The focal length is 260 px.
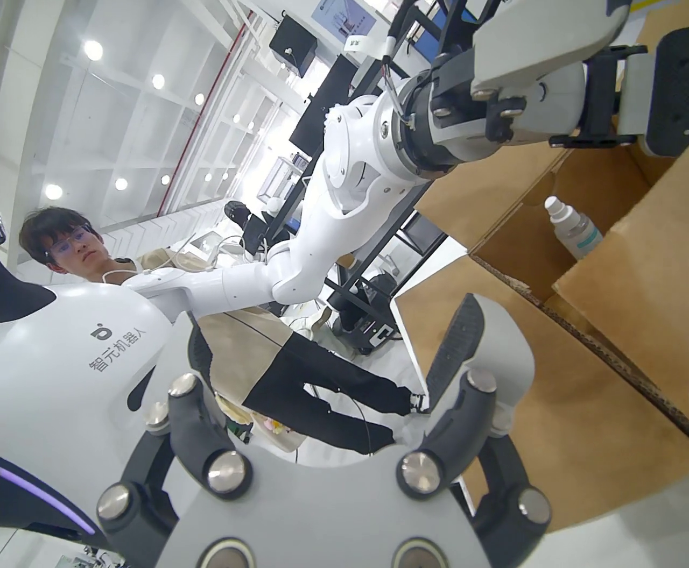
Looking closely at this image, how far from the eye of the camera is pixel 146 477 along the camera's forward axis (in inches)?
2.55

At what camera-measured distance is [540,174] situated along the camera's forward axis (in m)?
0.32

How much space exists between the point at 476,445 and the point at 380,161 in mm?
208

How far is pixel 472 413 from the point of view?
0.07 metres

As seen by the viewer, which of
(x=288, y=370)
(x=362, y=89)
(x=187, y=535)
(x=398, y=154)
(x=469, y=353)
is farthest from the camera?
(x=288, y=370)

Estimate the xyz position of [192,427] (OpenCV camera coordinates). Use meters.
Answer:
(-0.038, 0.037, 0.066)

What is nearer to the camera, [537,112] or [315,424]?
[537,112]

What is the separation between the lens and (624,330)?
163 millimetres

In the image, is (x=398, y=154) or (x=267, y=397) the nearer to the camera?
(x=398, y=154)

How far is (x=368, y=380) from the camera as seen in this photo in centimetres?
112.3

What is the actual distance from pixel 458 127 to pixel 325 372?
3.291 ft

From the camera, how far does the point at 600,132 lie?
124 mm

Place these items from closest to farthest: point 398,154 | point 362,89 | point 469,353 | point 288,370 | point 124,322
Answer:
point 469,353
point 398,154
point 124,322
point 362,89
point 288,370

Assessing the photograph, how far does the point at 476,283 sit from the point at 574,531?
0.27 metres

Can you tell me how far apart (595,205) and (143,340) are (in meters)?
0.61

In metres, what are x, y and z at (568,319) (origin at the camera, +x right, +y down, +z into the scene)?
(0.316, 0.047, 0.347)

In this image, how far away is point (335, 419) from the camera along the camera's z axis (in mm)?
1075

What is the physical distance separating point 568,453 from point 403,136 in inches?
9.11

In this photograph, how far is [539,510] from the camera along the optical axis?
0.199 feet

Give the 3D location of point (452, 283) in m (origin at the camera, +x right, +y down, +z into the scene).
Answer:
(0.146, -0.001, 0.337)

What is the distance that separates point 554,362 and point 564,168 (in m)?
0.27

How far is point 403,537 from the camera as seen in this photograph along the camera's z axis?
2.05 inches

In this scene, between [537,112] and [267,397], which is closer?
[537,112]
